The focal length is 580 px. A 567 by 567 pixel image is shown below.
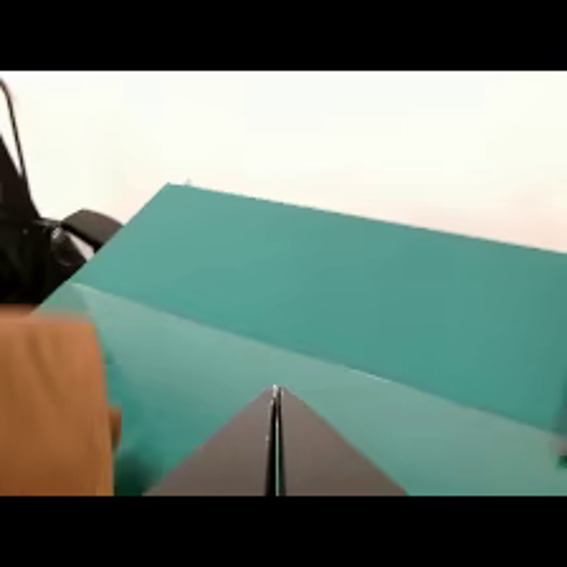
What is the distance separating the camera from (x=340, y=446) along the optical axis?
0.122 metres

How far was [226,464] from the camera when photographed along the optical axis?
117 millimetres

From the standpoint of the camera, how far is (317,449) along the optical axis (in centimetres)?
12.4

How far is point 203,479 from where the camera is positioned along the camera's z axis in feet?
0.360
